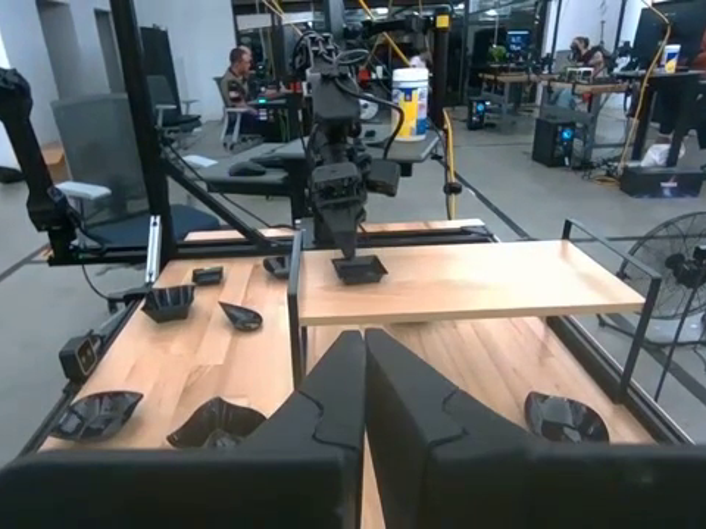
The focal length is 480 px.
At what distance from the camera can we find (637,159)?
4327mm

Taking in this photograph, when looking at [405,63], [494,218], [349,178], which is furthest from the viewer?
[494,218]

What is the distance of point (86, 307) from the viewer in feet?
8.228

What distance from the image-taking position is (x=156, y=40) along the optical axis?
192.25 inches

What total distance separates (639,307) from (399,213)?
2.854m

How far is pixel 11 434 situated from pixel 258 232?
1.383m

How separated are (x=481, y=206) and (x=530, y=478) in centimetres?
386.9

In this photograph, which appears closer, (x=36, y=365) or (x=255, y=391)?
(x=255, y=391)

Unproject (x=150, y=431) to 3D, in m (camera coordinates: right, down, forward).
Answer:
(-0.248, 0.204, 0.568)

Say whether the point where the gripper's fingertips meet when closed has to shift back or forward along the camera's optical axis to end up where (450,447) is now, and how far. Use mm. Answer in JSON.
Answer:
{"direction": "back", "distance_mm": 50}

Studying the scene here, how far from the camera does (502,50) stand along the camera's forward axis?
5.199 m

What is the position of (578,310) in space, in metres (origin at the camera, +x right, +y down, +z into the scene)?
(0.252, 0.052, 0.552)

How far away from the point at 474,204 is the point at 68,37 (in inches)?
184.26

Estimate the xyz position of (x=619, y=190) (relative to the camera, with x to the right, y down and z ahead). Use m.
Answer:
(2.197, -0.613, 4.090)

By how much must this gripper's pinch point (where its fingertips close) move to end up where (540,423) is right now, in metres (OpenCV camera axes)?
(0.209, 0.163, 0.447)

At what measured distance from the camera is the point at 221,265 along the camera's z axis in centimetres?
101.9

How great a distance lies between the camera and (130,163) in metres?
2.072

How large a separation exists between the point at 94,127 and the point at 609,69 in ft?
15.558

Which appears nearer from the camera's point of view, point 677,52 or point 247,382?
point 247,382

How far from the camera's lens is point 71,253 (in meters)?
1.042

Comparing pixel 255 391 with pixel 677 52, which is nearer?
pixel 255 391

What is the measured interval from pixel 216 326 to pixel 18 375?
5.732ft

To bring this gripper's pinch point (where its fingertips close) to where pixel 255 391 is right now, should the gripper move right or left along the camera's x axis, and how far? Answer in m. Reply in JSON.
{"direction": "left", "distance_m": 0.136}

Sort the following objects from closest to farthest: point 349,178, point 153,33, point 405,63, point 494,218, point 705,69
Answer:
point 349,178 → point 405,63 → point 494,218 → point 705,69 → point 153,33

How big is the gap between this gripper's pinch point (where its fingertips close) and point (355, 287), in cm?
48.2

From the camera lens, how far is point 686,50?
12.847 feet

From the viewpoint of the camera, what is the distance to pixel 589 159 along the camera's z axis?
15.498 feet
